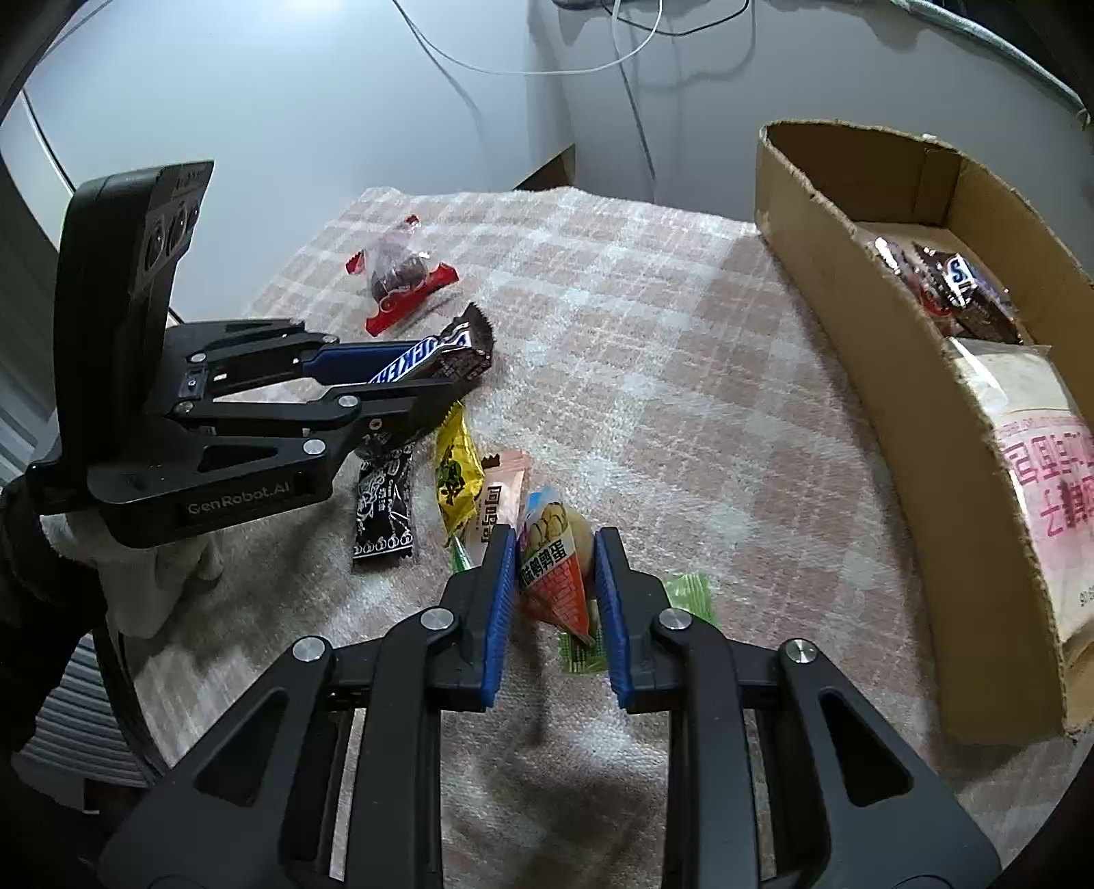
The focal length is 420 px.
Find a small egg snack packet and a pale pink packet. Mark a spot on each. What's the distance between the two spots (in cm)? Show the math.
Small egg snack packet: at (552, 587), depth ≈ 10.4 cm
Pale pink packet: at (499, 501), depth ≈ 12.8 cm
Difference across the image ≈ 2.5 cm
Depth difference = 12.8 − 10.4 = 2.4 cm
Straight-line distance = √(difference across the image² + depth difference²) = √(2.5² + 2.4²) = 3.5 cm
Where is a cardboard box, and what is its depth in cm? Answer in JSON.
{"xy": [829, 177], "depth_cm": 15.6}
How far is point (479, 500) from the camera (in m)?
0.131
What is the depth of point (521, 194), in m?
0.253
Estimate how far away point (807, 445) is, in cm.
12.7
